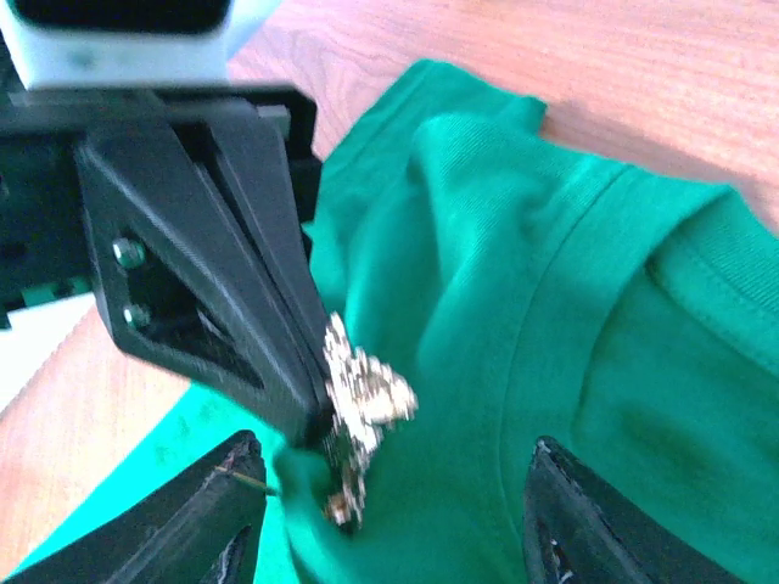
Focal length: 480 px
From the look of it, the brooch at (x=362, y=394) is 8 cm from the camera.
To face the brooch at (x=362, y=394) head-on, the hand should translate 1 cm left and 2 cm up.
